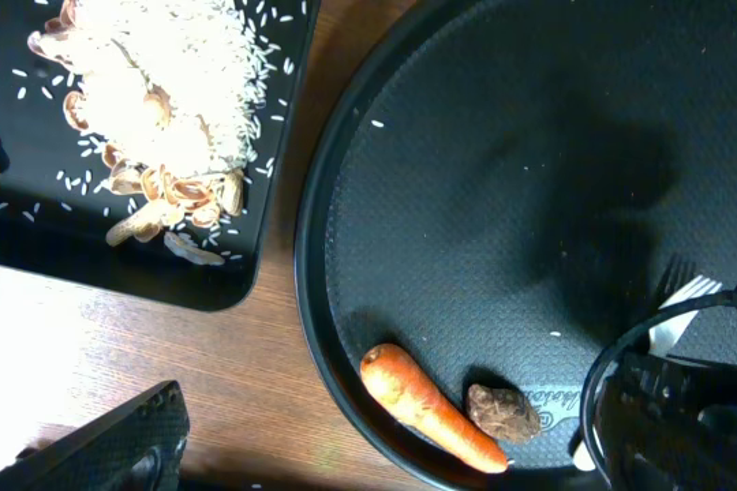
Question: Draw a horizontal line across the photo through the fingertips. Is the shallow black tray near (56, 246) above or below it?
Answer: above

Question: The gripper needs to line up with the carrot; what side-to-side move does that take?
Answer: right 0.1 inches

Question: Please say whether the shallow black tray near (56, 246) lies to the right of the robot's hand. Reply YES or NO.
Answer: NO

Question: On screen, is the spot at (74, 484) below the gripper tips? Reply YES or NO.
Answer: YES

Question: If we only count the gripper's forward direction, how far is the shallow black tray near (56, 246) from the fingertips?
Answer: 5.7 inches

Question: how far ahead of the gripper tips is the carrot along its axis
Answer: 5.0 inches

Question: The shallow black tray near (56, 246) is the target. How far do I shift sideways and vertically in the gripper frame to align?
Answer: left 7.3 inches and down 1.3 inches

